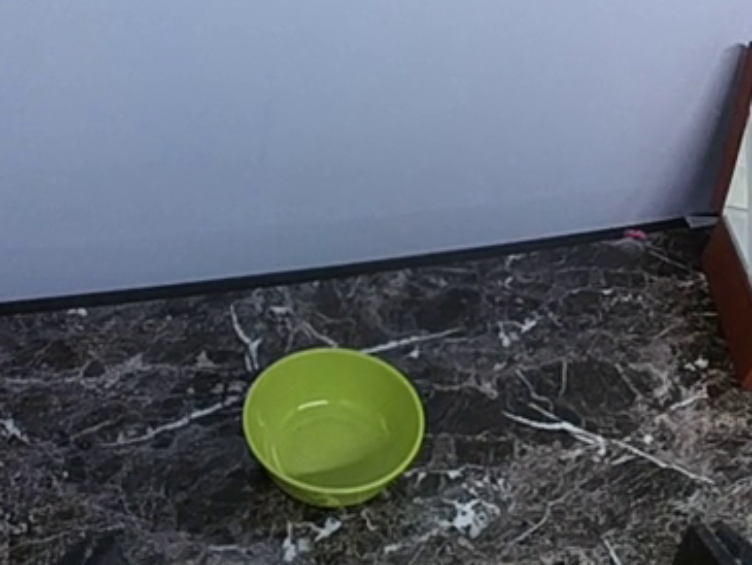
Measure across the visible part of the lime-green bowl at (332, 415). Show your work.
Physical span ~ 10.8 cm
Edge pixels: (274, 363), (390, 479)
Span in pixels = sqrt((390 - 274)**2 + (479 - 363)**2) = 164 px
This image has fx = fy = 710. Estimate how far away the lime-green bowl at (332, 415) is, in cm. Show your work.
Distance = focal length * physical span / span in pixels = 710 * 10.8 / 164 = 46.8 cm
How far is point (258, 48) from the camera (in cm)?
49.5
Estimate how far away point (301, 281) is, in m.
0.597
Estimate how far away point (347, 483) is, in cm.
42.6
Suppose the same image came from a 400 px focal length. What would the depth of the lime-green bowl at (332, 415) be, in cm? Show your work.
Distance = focal length * physical span / span in pixels = 400 * 10.8 / 164 = 26.3 cm
